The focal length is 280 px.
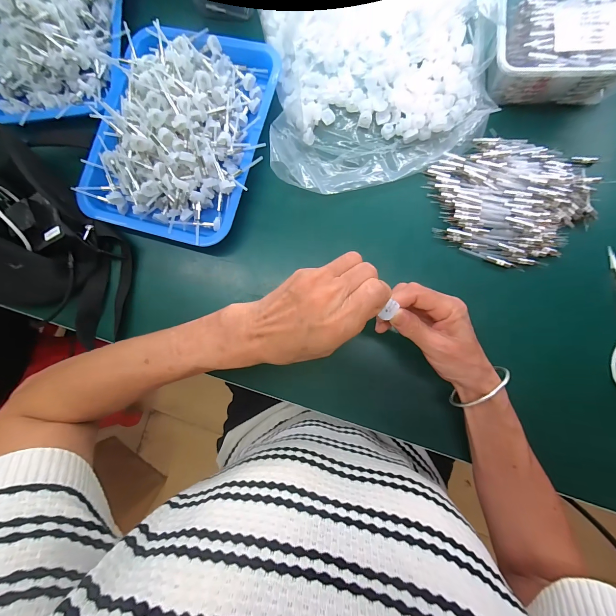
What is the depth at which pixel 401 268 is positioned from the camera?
362 mm

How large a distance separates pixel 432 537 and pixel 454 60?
51.9 cm

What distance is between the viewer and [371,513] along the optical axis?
0.715ft

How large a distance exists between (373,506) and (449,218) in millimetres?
316

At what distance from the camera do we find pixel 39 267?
375 mm

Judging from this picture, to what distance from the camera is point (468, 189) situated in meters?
0.336

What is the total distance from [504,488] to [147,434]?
4.054ft

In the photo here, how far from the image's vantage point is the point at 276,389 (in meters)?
0.363

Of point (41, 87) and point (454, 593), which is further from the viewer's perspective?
point (41, 87)

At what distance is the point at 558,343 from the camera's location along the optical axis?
34.4 centimetres

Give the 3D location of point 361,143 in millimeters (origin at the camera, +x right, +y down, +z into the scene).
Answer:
(71, -217, 368)

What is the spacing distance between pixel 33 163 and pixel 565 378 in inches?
28.64

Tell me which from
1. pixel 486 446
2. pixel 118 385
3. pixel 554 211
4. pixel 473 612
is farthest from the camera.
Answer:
pixel 554 211

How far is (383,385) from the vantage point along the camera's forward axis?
37.6 cm

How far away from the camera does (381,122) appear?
370mm

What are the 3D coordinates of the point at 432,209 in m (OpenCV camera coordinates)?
(0.155, -0.123, 0.349)

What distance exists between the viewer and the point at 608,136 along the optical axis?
39.7 centimetres

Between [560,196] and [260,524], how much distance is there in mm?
442

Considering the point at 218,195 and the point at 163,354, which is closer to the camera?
the point at 163,354

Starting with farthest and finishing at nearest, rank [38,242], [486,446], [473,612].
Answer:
1. [38,242]
2. [486,446]
3. [473,612]

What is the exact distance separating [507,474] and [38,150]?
0.687 metres

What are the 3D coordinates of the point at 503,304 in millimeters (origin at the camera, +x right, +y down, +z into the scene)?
(244, -4, 349)

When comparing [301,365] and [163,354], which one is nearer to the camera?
[163,354]
